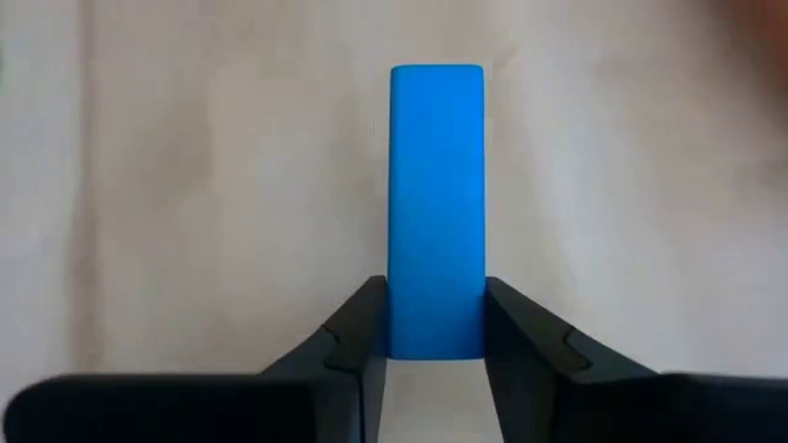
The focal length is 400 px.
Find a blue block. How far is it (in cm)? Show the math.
Location: (436, 143)
Edge pixels: (436, 65), (436, 359)
Size in the image = 359 − 65 = 294 px
True size ≈ 7.3 cm
Distance from the camera = focal length × true size ÷ size in the image = 400 × 7.3 ÷ 294 = 9.9 cm
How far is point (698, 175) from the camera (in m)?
0.191
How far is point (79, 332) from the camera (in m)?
0.147
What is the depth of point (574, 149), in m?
0.188
